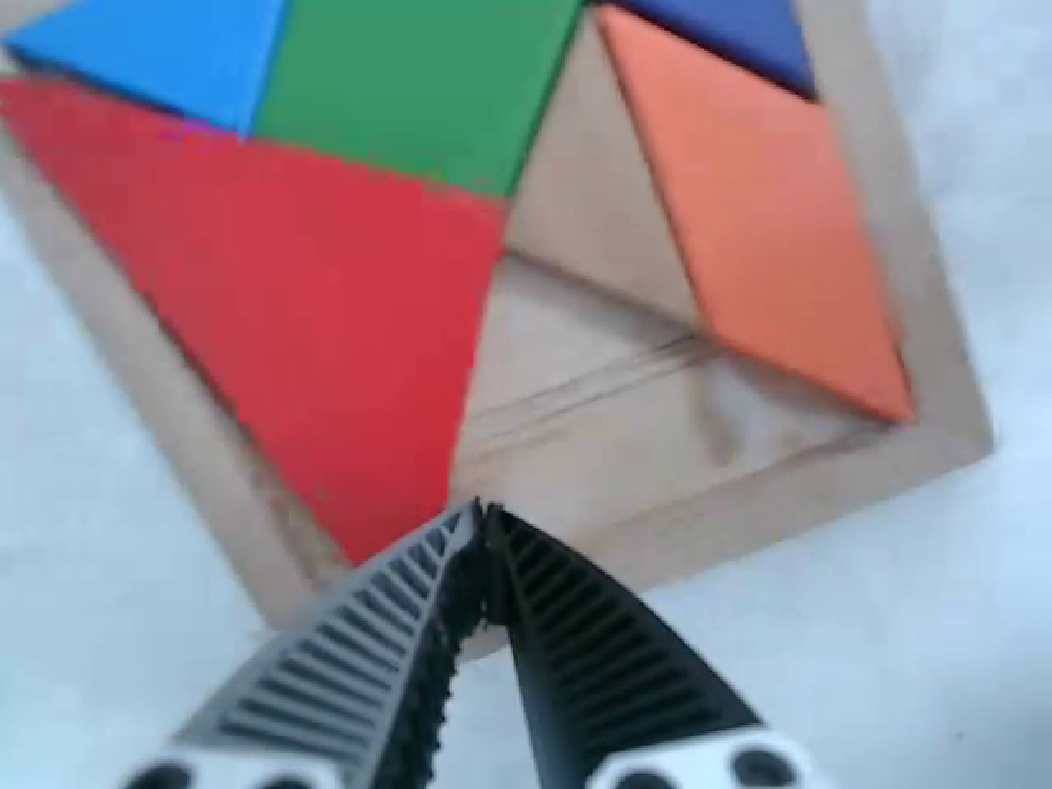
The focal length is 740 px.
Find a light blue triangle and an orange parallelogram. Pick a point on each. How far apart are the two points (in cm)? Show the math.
Light blue triangle: pixel (173, 51), depth ≈ 9.9 cm
Orange parallelogram: pixel (766, 230), depth ≈ 10.7 cm
Difference in the image plane ≈ 8.4 cm
Depth difference = 10.7 − 9.9 = 0.8 cm
Straight-line distance = √(difference in the image plane² + depth difference²) = √(8.4² + 0.8²) = 8.4 cm
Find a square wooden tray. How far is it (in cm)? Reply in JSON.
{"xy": [939, 431], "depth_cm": 11.6}
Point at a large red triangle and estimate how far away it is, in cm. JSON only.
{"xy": [329, 314], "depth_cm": 11.3}
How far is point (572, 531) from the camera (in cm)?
12.3
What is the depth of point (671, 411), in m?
0.119
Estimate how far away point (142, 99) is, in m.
0.102
